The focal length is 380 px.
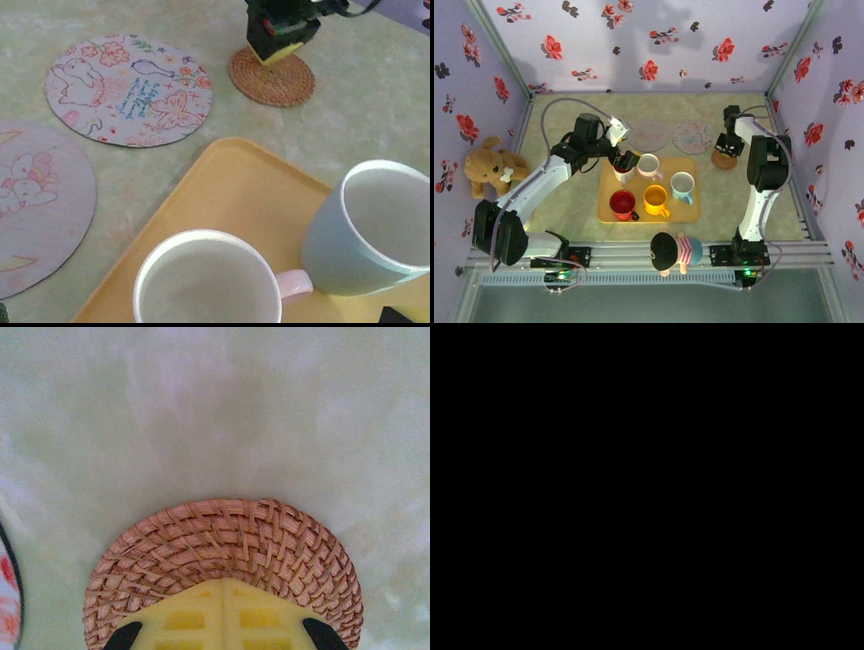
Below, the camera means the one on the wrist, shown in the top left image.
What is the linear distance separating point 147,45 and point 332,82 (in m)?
0.235

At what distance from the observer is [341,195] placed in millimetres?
257

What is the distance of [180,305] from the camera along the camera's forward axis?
0.946 ft

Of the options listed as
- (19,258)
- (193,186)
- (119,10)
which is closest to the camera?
(19,258)

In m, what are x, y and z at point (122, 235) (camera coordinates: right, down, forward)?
(-0.081, 0.064, 0.322)

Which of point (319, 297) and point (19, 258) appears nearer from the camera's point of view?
point (19, 258)

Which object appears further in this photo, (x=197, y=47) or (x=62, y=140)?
(x=197, y=47)

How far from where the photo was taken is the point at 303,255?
1.062 feet

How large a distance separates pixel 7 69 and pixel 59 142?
120 millimetres

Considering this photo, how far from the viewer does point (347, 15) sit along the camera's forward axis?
41.2cm

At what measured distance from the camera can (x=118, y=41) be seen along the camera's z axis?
461mm

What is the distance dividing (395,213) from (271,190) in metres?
0.114

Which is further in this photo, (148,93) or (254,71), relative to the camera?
(254,71)

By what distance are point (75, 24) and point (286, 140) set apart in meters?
0.295

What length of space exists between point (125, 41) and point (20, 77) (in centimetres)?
13.1

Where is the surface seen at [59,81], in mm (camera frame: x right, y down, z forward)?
(-170, -87, 406)

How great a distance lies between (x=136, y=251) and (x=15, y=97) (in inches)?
8.54

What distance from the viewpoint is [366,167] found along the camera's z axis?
0.282 m

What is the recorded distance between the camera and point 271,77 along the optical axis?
1.535ft

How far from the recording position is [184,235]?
0.724 ft

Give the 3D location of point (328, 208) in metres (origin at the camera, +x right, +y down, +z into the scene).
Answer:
(0.080, 0.034, 0.276)

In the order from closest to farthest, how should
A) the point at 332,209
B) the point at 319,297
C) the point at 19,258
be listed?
the point at 332,209 < the point at 19,258 < the point at 319,297

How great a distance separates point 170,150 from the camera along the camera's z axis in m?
0.384
